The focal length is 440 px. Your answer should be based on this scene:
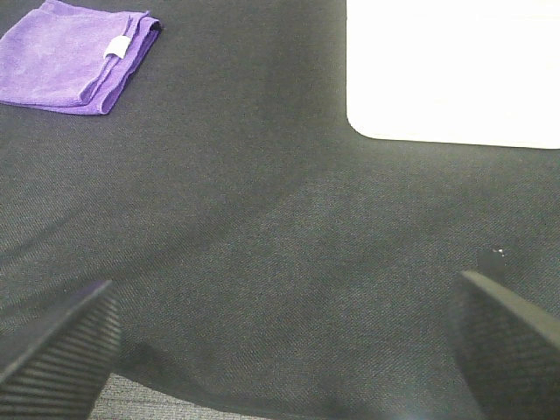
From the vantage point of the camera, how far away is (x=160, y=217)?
39.6 centimetres

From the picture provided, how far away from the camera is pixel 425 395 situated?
30.4 centimetres

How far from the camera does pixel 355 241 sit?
1.220 ft

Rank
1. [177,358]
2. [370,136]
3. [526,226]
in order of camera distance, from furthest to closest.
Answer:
[370,136] → [526,226] → [177,358]

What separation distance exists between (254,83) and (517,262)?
31.2cm

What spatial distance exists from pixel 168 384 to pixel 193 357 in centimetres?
2.4

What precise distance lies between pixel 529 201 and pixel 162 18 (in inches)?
18.44

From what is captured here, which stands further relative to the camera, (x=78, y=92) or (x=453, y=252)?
(x=78, y=92)

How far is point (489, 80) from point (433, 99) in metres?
0.05

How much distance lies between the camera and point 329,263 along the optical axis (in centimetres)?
36.1

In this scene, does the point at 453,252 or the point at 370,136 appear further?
the point at 370,136

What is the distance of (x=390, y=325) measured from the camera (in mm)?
331

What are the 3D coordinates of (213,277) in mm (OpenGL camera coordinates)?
(-54, -68, -360)

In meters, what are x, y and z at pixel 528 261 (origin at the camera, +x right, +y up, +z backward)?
(0.199, -0.053, -0.353)

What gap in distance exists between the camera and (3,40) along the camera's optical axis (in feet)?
1.74

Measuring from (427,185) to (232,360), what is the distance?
22.7 cm

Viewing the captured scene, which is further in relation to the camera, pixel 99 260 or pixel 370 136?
pixel 370 136

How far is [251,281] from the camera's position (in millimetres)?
356

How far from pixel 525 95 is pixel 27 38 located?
553mm

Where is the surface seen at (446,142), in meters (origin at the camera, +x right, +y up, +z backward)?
(0.160, 0.051, -0.423)

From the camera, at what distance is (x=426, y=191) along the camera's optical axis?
15.57 inches

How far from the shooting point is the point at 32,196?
0.42 metres

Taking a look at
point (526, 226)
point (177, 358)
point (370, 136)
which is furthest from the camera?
point (370, 136)
